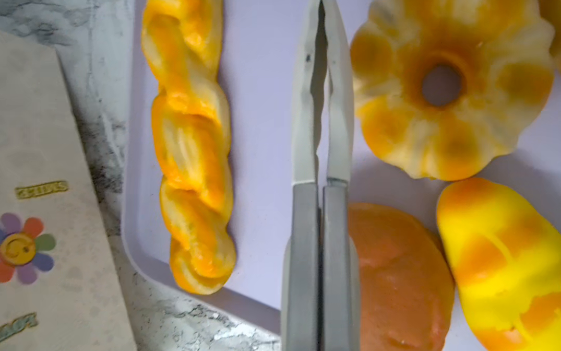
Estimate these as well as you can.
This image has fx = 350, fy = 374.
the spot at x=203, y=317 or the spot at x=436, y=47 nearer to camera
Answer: The spot at x=436, y=47
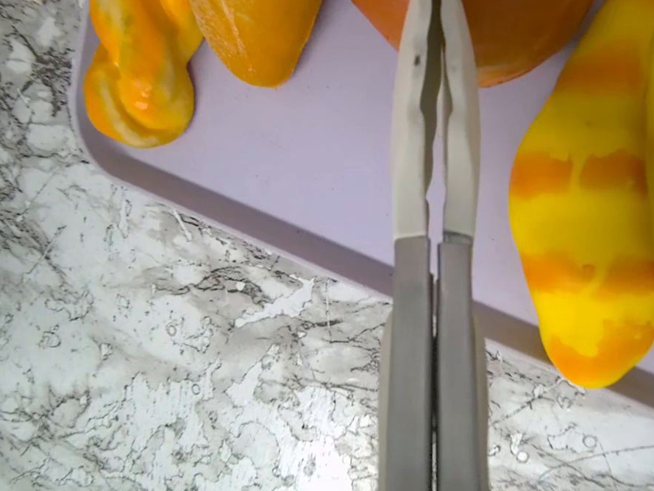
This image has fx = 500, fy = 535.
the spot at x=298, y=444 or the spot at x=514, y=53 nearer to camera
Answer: The spot at x=514, y=53
